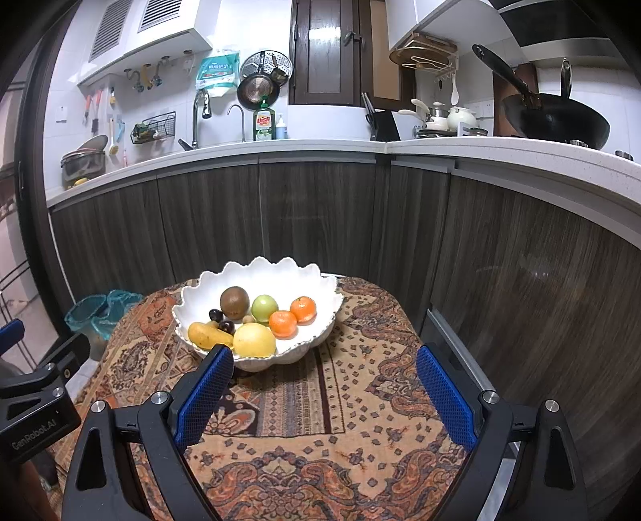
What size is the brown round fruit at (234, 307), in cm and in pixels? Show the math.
True size ≈ 5.9 cm
Opposite edges: (234, 286), (234, 320)
Size in the image = 320 − 286 = 34 px
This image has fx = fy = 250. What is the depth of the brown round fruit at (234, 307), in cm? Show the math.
Depth = focal length × true size ÷ size in the image = 250 × 5.9 ÷ 34 = 43.4 cm
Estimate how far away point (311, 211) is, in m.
0.83
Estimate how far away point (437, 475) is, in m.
0.18
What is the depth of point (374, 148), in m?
0.73
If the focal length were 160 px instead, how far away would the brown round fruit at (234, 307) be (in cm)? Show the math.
Depth = focal length × true size ÷ size in the image = 160 × 5.9 ÷ 34 = 27.8 cm
